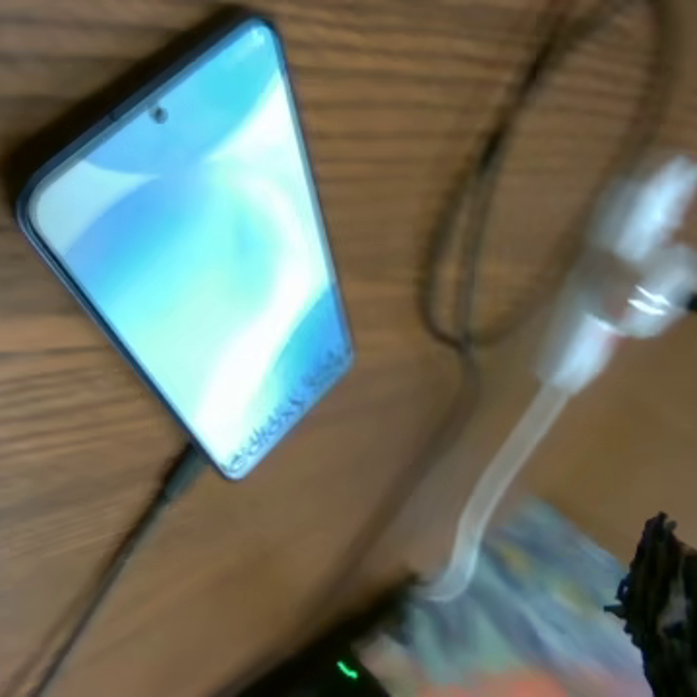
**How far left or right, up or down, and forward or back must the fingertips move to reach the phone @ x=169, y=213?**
Relative to the gripper's fingertips, the phone @ x=169, y=213 is positioned 0.029 m left, 0.034 m up and 0.082 m forward.

